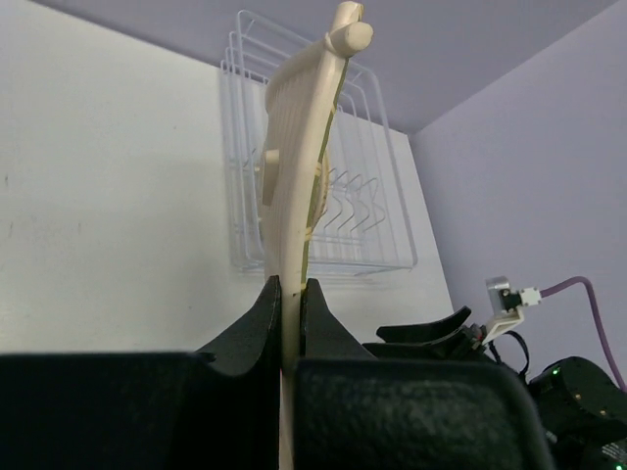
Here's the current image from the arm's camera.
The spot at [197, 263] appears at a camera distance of 20.6in.
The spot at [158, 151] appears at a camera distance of 21.3in.
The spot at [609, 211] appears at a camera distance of 26.8in.
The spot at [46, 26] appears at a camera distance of 19.6in.
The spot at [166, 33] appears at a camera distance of 23.0in.
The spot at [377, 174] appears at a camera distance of 33.0in.
